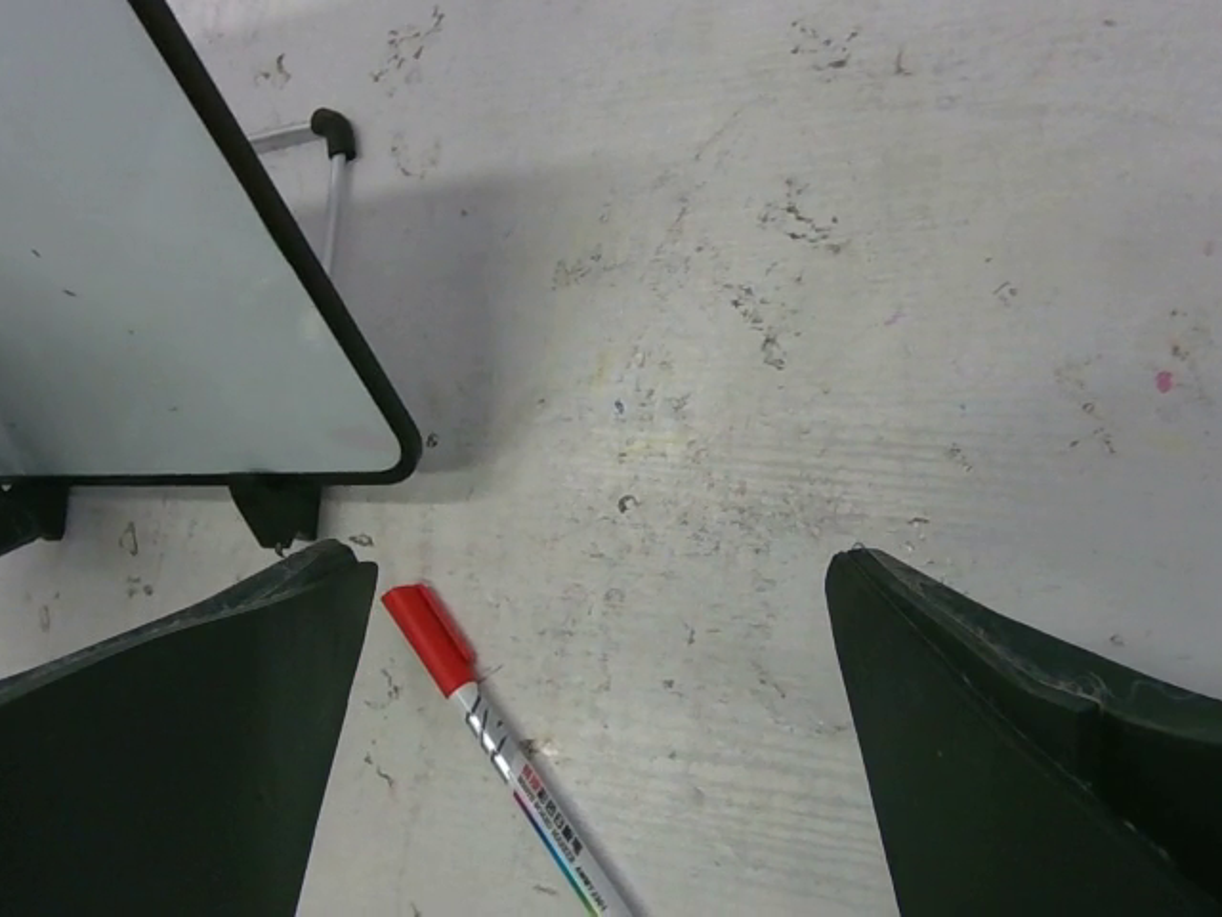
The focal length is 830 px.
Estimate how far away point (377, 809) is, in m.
0.279
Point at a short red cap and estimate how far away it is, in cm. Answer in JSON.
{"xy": [413, 606], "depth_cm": 27.6}
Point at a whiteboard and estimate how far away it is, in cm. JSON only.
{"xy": [81, 323], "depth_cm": 25.4}
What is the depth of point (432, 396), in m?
0.295
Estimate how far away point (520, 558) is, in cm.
27.2
